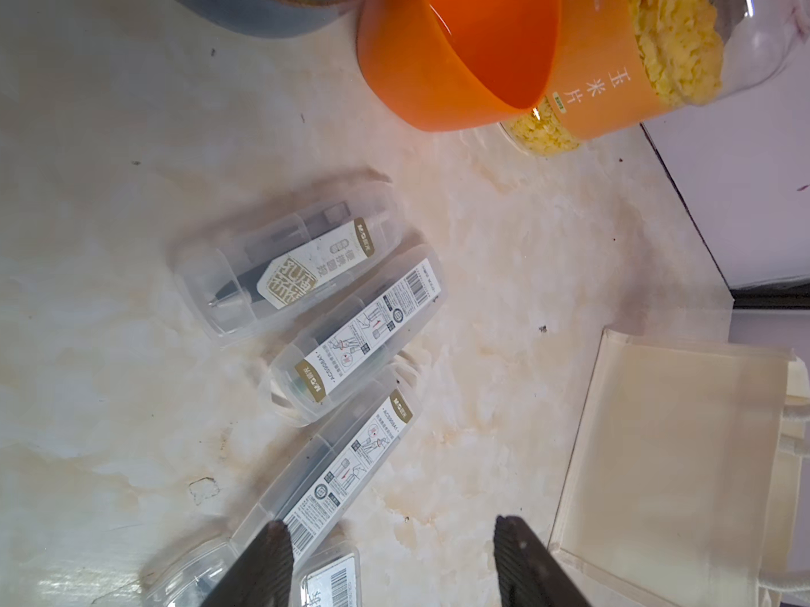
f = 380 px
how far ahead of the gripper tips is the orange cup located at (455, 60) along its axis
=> 15.6 cm.
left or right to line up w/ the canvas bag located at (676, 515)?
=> Right.
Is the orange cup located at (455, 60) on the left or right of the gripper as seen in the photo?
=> Right.
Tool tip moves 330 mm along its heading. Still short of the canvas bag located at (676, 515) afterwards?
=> Nope.
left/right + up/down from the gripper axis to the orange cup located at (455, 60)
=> Right by 3.2 cm; up by 11.2 cm.
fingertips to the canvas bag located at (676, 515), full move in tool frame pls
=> Right by 24.5 cm; down by 19.3 cm; forward by 16.2 cm.
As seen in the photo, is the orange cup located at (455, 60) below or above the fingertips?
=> Above.
